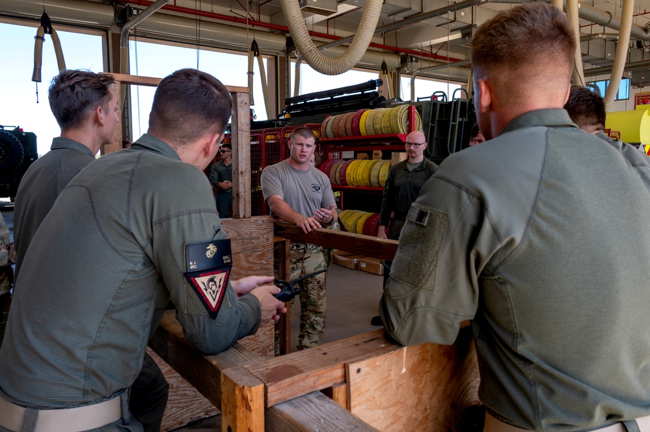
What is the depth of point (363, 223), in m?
7.668
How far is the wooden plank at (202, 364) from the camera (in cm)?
125.3
